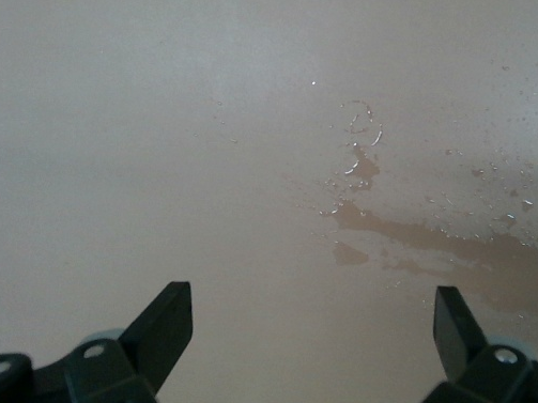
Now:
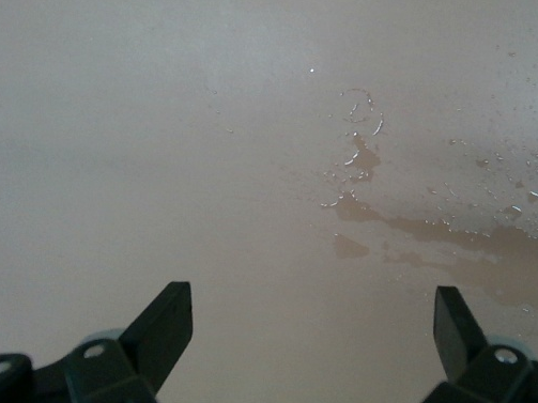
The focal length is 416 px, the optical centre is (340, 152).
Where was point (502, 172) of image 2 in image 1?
[497, 181]
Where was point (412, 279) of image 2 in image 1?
[410, 286]
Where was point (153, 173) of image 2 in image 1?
[159, 182]
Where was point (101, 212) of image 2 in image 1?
[107, 219]
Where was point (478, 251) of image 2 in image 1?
[474, 259]
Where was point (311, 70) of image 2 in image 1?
[313, 82]
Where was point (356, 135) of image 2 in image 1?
[356, 145]
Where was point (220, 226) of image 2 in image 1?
[224, 233]
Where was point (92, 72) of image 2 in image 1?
[102, 83]
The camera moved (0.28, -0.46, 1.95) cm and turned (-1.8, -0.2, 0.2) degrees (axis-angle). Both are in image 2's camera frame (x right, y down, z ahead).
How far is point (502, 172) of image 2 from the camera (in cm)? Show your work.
Match in image 1: (497, 181)
Lens distortion: small
Without the rotation = (497, 181) rotated by (1.8, 0.2, -0.2) degrees = (498, 167)
Parallax in y = 167 − 172 = -5 px, too small to triangulate
Depth ≈ 55.2 cm
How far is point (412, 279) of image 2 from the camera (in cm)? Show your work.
Match in image 1: (410, 286)
Lens distortion: small
Without the rotation = (410, 286) rotated by (1.8, 0.2, -0.2) degrees = (411, 272)
Parallax in y = 272 − 279 = -7 px, too small to triangulate
Depth ≈ 57.7 cm
